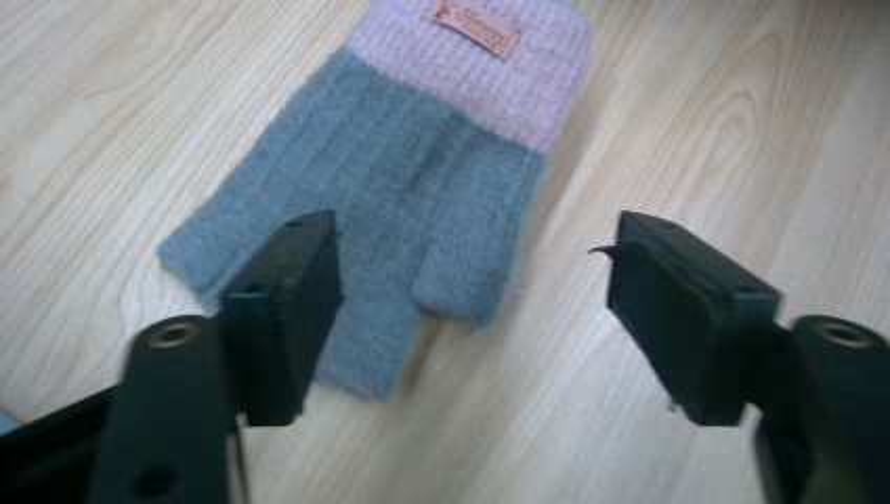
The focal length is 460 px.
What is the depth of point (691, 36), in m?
0.205
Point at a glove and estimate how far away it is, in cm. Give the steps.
Position in the image: (420, 179)
Opposite edges: (305, 84), (511, 263)
Span in the image = √((511 − 305)² + (263 − 84)²) = 273 px
Actual span ≈ 9.8 cm
Distance = focal length × actual span ÷ span in the image = 460 × 9.8 ÷ 273 = 16.5 cm
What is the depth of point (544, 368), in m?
0.162
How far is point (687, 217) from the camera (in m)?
0.179
